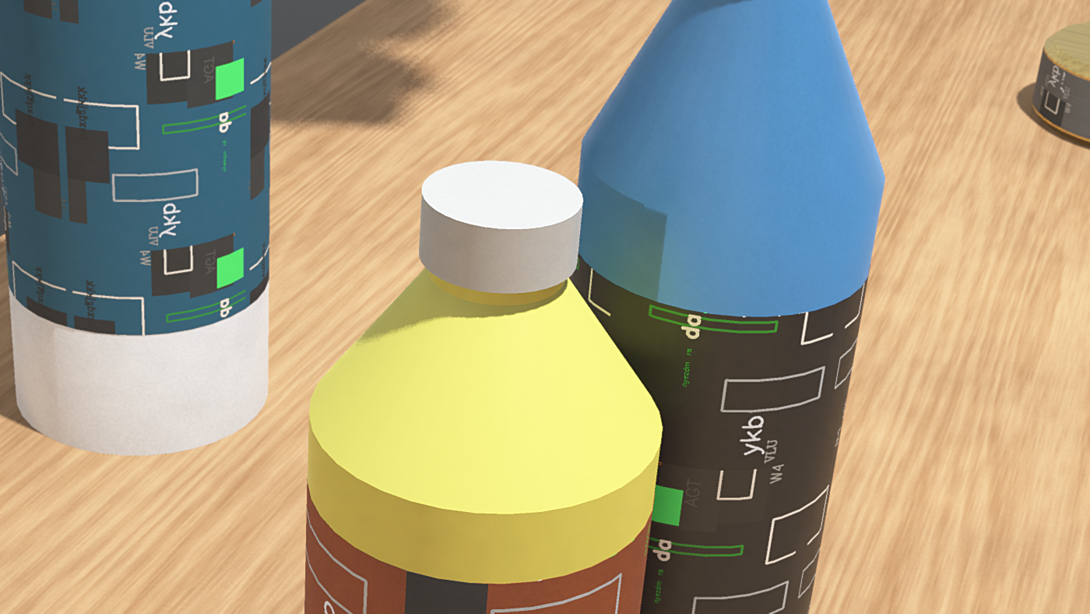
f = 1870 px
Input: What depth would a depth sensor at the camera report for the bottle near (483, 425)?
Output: 34.0 centimetres
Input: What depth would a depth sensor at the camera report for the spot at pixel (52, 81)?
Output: 49.1 centimetres
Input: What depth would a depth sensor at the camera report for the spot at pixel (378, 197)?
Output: 71.1 centimetres
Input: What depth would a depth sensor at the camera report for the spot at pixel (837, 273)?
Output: 38.5 centimetres
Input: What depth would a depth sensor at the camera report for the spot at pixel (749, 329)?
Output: 38.3 centimetres
